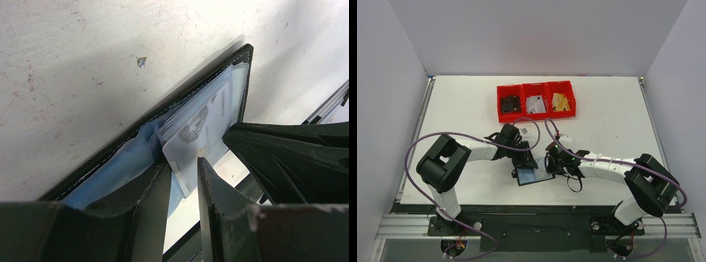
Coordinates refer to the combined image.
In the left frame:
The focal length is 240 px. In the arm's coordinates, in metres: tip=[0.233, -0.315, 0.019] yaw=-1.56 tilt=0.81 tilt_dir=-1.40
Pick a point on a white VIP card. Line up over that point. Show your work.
White VIP card: pixel (204, 130)
Where the gripper would land: (180, 159)
Gap right in the picture ≈ 0.023 m
Gap up in the picture ≈ 0.008 m
Picture right, in the arm's axes = (cos(yaw), sin(yaw)) = (cos(-1.56), sin(-1.56)) = (0.011, -1.000)
Picture up, in the arm's axes = (-sin(yaw), cos(yaw)) = (1.000, 0.011)
Move = gap right · picture right + gap up · picture up = 0.023 · (0.011, -1.000) + 0.008 · (1.000, 0.011) = (0.008, -0.023) m
Goal = tip + move = (0.233, -0.315) + (0.008, -0.023) = (0.241, -0.338) m
Length of the move = √(0.008² + (-0.023)²) = 0.024 m
Lined up already (within 0.02 m)? 0.024 ≥ 0.02, so no
